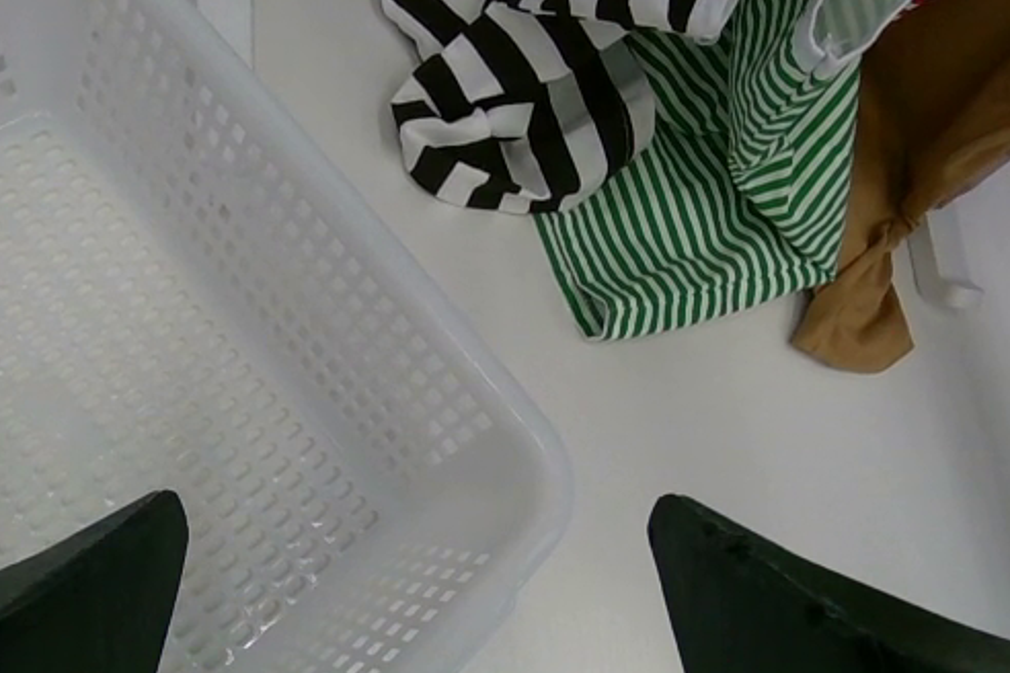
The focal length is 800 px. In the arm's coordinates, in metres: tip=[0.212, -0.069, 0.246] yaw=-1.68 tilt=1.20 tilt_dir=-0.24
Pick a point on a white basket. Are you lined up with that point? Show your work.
White basket: pixel (76, 282)
Going straight down, the gripper lands at: (256, 601)
Gap right in the image ≈ -0.095 m
Gap up in the image ≈ 0.144 m
Image right, in the arm's axes = (cos(yaw), sin(yaw)) = (cos(-1.68), sin(-1.68)) = (-0.109, -0.994)
Image up, in the arm's axes = (-sin(yaw), cos(yaw)) = (0.994, -0.109)
Move = gap right · image right + gap up · image up = -0.095 · (-0.109, -0.994) + 0.144 · (0.994, -0.109) = (0.153, 0.079) m
Goal = tip + move = (0.212, -0.069) + (0.153, 0.079) = (0.365, 0.010) m
Distance to move = √(0.153² + 0.079²) = 0.172 m
Lined up (within 0.02 m)? 0.172 ≥ 0.02, so no
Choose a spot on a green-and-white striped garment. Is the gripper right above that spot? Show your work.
Green-and-white striped garment: pixel (725, 216)
Going straight down, the gripper lands at: (256, 601)
Gap right in the image ≈ 0.250 m
Gap up in the image ≈ 0.227 m
Image right, in the arm's axes = (cos(yaw), sin(yaw)) = (cos(-1.68), sin(-1.68)) = (-0.109, -0.994)
Image up, in the arm's axes = (-sin(yaw), cos(yaw)) = (0.994, -0.109)
Move = gap right · image right + gap up · image up = 0.250 · (-0.109, -0.994) + 0.227 · (0.994, -0.109) = (0.198, -0.273) m
Goal = tip + move = (0.212, -0.069) + (0.198, -0.273) = (0.410, -0.342) m
Distance to move = √(0.198² + (-0.273)²) = 0.337 m
Lined up (within 0.02 m)? 0.337 ≥ 0.02, so no
